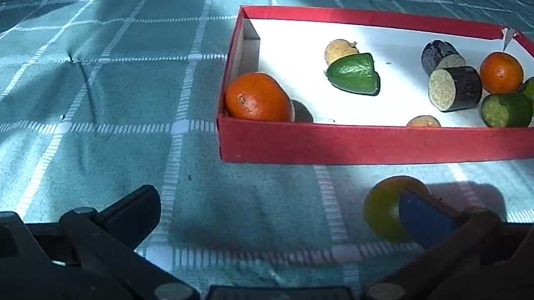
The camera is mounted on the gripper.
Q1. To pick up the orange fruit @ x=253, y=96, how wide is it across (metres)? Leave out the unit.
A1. 0.037

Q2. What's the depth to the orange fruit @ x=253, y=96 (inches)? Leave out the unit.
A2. 8.0

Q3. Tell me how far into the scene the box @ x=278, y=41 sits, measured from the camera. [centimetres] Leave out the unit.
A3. 35.4

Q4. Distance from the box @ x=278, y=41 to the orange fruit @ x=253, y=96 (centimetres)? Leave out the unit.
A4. 16.2

